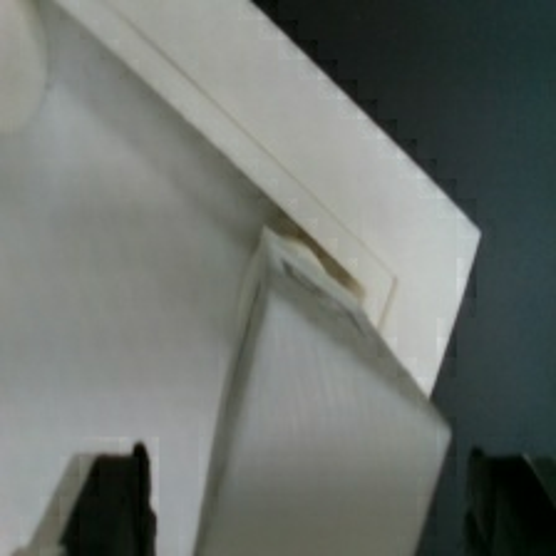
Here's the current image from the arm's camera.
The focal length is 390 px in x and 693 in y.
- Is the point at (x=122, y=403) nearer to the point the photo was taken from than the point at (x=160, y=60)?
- no
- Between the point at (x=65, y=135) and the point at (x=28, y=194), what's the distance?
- About 0.018 metres, straight-line.
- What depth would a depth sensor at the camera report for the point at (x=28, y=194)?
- About 0.143 metres from the camera.
